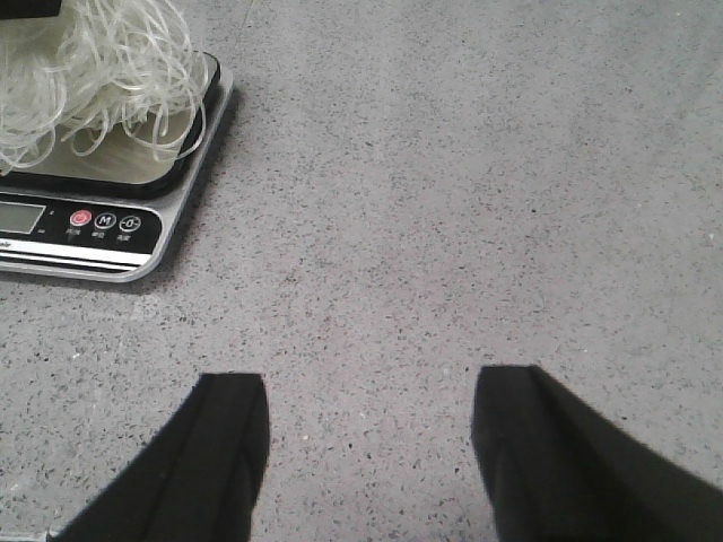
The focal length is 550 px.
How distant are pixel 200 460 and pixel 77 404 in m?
0.234

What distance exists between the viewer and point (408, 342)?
12.16 inches

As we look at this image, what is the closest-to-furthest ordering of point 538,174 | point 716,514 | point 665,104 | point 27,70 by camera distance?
point 716,514 → point 27,70 → point 538,174 → point 665,104

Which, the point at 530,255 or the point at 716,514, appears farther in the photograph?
the point at 530,255

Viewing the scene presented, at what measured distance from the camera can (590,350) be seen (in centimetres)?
31.1

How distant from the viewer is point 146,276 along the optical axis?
12.93 inches

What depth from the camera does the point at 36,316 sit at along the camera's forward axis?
0.309 m

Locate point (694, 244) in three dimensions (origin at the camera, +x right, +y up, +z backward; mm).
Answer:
(217, 9, -363)

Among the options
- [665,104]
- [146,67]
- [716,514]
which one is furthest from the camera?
[665,104]

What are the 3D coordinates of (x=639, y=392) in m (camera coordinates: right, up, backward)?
(0.149, -0.071, -0.296)

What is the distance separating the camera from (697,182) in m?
0.400

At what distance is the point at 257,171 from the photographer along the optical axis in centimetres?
38.9

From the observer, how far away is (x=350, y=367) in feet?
0.977

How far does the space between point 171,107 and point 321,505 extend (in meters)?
0.263

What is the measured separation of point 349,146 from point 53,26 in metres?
0.196

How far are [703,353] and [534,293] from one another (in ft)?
0.311

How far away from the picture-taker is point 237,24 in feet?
1.662

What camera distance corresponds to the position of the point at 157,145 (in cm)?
34.7

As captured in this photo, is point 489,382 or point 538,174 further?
point 538,174

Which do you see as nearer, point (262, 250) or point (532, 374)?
point (532, 374)

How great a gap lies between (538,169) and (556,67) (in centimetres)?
13.7

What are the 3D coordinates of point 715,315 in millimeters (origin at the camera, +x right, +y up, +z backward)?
(209, -34, -328)

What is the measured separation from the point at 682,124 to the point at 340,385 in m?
0.348
